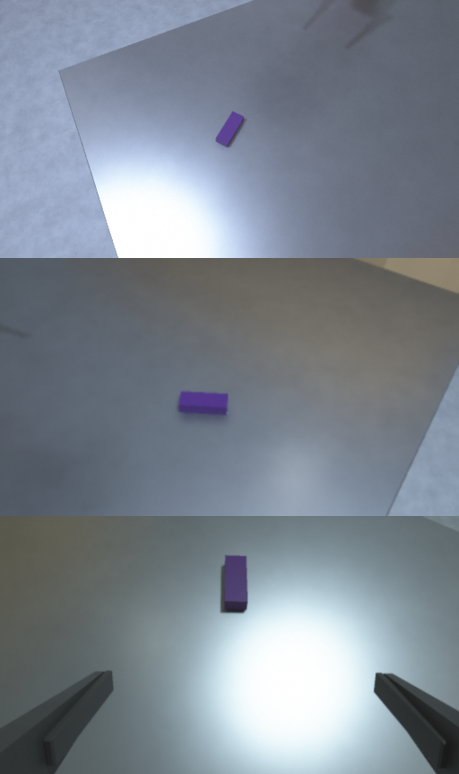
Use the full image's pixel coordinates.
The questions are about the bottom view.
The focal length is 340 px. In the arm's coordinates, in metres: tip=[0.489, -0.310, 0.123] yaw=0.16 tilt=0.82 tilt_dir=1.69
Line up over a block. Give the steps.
Block: pixel (236, 582)
Spot straight below the gripper: (226, 773)
Gap right in the image ≈ 0.005 m
Gap up in the image ≈ 0.203 m
Image right, in the arm's axes = (cos(yaw), sin(yaw)) = (cos(0.16), sin(0.16)) = (0.987, 0.159)
Image up, in the arm's axes = (-sin(yaw), cos(yaw)) = (-0.159, 0.987)
Move = gap right × image right + gap up × image up = 0.005 × (0.987, 0.159) + 0.203 × (-0.159, 0.987) = (-0.027, 0.201) m
New position = tip + move = (0.489, -0.310) + (-0.027, 0.201) = (0.462, -0.109) m
Length of the move = √((-0.027)² + 0.201²) = 0.203 m
Lined up to begin with (within 0.02 m)? 0.203 ≥ 0.02, so no
